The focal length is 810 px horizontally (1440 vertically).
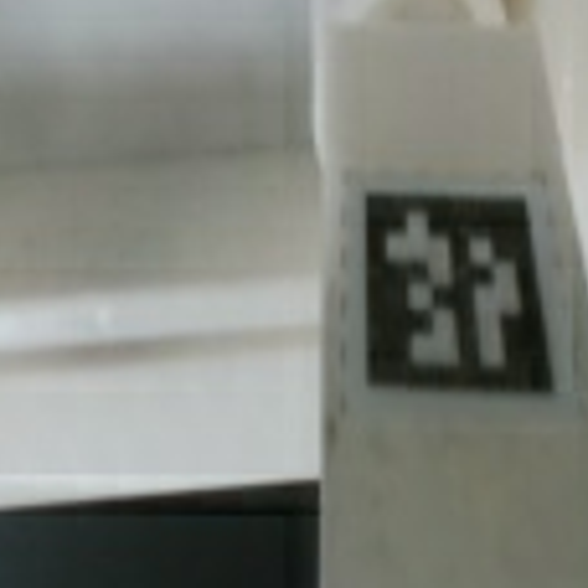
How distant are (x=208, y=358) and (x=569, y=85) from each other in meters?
0.07

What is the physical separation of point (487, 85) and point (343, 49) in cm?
2.1

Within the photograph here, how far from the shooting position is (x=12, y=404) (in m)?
0.16

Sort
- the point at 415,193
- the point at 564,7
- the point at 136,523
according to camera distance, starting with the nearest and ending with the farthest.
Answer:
the point at 415,193
the point at 564,7
the point at 136,523

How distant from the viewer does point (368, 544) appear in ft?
0.25

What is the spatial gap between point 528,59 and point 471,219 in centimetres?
2.4

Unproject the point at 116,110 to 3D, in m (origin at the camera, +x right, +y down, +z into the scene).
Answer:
(-0.036, -0.021, 0.169)

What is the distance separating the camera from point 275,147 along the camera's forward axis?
6.74 inches

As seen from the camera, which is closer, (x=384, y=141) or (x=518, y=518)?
(x=518, y=518)

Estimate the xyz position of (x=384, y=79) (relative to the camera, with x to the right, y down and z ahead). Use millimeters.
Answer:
(13, -17, 114)

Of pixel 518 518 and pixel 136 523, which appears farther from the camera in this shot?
pixel 136 523

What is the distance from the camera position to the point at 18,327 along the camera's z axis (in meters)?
0.16

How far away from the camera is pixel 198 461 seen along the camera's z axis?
166mm

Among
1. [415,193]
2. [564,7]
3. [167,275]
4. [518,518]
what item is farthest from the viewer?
[167,275]

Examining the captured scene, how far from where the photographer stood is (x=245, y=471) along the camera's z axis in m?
0.17

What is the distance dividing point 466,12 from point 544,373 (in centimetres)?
5.4

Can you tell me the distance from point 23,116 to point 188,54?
3.5cm

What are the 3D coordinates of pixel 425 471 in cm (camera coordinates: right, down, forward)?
(1.3, 1.0, 8.1)

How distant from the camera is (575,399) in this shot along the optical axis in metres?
0.09

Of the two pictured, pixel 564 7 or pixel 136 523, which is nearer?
pixel 564 7

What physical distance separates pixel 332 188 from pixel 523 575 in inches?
1.58

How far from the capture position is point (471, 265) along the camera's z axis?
0.10 meters

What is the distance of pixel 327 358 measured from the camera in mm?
89
